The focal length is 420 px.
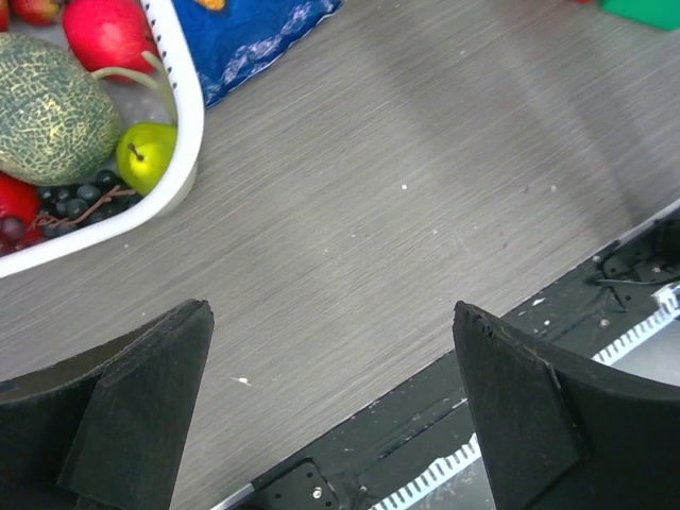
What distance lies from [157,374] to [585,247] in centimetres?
53.3

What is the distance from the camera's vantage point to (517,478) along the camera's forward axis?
0.096 m

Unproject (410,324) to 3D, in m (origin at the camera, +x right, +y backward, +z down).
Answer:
(0.080, -0.477, 0.077)

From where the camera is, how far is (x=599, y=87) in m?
0.506

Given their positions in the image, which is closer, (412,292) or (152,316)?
(152,316)

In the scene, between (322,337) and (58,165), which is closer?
(58,165)

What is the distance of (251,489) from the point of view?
1.494 feet

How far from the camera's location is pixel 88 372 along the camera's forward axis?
0.080m

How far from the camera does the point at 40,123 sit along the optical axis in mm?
316

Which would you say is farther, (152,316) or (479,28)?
(479,28)

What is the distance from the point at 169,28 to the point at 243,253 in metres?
0.223

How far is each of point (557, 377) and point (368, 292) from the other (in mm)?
391

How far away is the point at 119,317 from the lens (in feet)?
1.423

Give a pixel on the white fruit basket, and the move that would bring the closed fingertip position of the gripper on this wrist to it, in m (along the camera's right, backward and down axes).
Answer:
[186, 118], offset (-0.108, -0.149, -0.118)

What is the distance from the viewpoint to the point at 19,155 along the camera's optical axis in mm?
322

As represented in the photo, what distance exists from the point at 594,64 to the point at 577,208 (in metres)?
0.178

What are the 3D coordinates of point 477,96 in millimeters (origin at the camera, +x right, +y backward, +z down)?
(159, -484, -188)

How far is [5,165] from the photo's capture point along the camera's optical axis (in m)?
0.330
